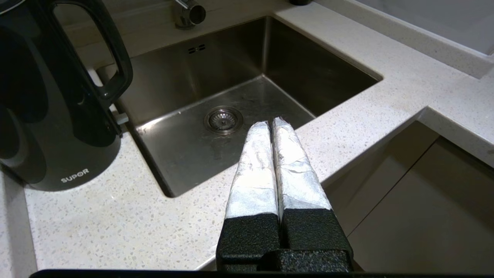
<question>If the picture were mirrored horizontally, on which side of the black electric kettle would the drain show up, right or left?</question>
<answer>left</answer>
<question>Which would survive longer if the image were gradually cropped from the left: the black electric kettle or the drain?</question>
<answer>the drain</answer>
